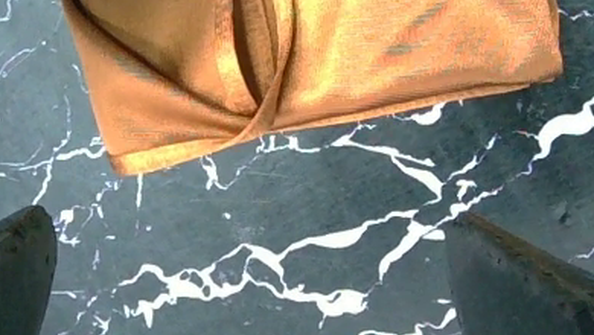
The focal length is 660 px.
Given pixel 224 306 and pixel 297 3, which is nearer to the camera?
pixel 297 3

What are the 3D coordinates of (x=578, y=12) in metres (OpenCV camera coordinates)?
(0.086, -0.047, 0.204)

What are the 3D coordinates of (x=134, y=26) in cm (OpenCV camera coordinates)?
(-5.8, -5.1, 23.2)

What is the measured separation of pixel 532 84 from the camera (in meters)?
0.216

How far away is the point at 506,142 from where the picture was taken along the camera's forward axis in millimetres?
225

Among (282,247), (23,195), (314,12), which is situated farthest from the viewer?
(23,195)

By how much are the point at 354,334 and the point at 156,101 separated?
0.405 ft

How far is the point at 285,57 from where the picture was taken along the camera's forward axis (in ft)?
0.730

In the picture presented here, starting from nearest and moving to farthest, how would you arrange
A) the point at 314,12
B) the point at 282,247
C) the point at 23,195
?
the point at 314,12, the point at 282,247, the point at 23,195

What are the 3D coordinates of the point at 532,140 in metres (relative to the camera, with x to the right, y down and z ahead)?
(0.077, -0.009, 0.222)

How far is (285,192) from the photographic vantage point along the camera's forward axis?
25.8cm

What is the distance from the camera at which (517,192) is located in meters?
0.230

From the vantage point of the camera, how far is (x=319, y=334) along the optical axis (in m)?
0.277

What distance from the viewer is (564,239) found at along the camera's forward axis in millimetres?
231

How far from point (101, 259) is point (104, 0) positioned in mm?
125

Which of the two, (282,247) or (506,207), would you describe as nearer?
(506,207)

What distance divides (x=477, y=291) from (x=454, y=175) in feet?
0.346

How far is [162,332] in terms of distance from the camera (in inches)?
11.99

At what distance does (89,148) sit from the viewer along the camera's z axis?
0.281 metres

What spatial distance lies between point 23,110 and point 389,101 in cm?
16.5

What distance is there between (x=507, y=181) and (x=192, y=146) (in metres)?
0.111

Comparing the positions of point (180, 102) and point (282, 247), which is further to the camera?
point (282, 247)

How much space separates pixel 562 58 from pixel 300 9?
0.085m
